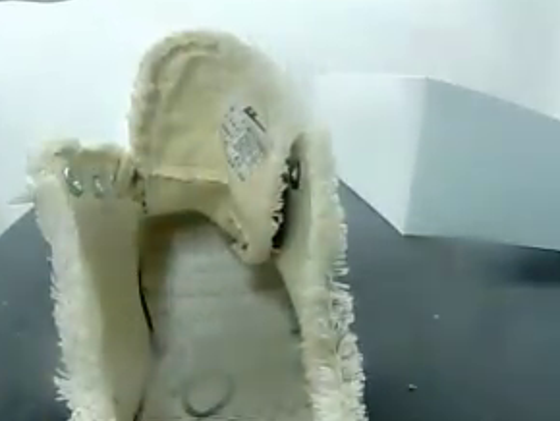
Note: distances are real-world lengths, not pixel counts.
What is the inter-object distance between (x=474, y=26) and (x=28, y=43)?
1755mm

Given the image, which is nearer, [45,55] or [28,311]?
[28,311]

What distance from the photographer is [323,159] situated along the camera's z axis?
122mm

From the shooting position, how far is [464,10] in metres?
1.450

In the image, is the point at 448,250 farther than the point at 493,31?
No

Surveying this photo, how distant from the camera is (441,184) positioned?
0.348 meters

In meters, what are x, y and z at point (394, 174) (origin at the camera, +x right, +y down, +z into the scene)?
(0.108, -0.037, 0.376)

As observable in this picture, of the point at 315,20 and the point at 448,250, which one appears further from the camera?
the point at 315,20

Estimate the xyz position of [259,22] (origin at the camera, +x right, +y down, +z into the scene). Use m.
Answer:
(-0.052, -0.707, 1.406)

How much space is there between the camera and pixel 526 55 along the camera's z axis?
1.510 metres

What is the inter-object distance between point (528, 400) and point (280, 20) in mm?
1491

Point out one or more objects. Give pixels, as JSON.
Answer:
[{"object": "shoe", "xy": [188, 230]}]

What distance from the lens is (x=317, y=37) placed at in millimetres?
1447

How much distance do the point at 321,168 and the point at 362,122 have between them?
0.356 meters

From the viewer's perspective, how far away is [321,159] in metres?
0.122

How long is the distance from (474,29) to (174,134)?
68.75 inches

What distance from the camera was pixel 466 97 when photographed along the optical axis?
323 mm

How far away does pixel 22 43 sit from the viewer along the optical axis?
1.252 metres
